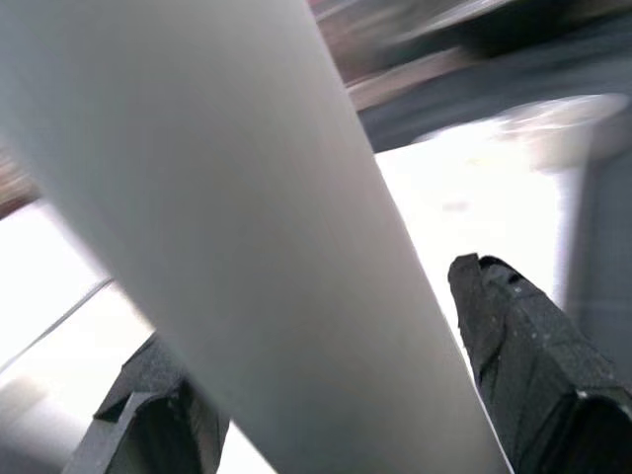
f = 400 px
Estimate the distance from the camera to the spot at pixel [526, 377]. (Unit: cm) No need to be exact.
7 centimetres.

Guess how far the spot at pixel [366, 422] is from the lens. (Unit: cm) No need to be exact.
Somewhere near 6 centimetres.

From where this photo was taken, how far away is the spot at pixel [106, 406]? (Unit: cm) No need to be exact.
Estimated at 6 centimetres.

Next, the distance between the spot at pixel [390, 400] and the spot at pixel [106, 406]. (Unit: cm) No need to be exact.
That's roughly 4 centimetres.

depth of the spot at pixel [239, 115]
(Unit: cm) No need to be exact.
About 6 centimetres from the camera.

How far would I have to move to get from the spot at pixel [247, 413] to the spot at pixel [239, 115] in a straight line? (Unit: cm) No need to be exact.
Roughly 5 centimetres.

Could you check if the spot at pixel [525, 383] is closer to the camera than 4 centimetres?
Nope

